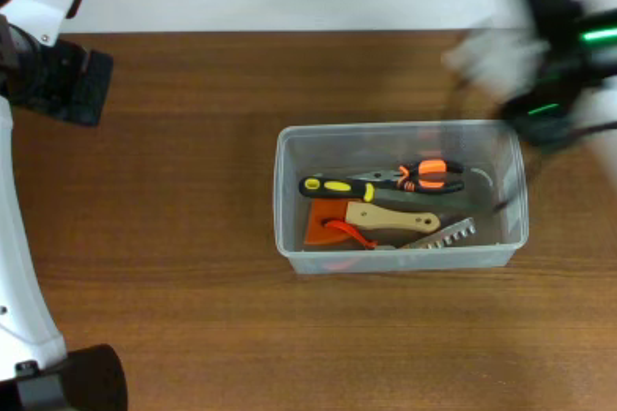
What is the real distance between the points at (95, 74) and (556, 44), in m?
0.40
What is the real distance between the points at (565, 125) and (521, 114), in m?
0.04
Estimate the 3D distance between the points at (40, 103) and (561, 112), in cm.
45.8
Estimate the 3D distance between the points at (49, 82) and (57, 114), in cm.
2.7
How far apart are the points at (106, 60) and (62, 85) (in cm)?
4.8
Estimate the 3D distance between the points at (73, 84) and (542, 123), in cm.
43.2
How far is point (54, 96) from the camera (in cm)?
61.1
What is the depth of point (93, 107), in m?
0.64
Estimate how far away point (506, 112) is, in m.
0.71
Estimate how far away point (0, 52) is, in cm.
46.7
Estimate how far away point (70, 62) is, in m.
0.61
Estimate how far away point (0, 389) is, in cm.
49.5
